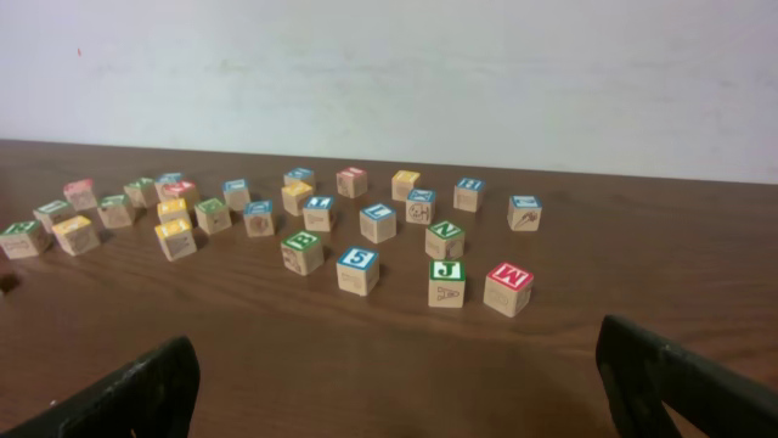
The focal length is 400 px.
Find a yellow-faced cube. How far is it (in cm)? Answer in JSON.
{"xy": [74, 231], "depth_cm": 42.7}
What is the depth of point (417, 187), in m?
0.518
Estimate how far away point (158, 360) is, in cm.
8.0
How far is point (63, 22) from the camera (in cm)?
64.8
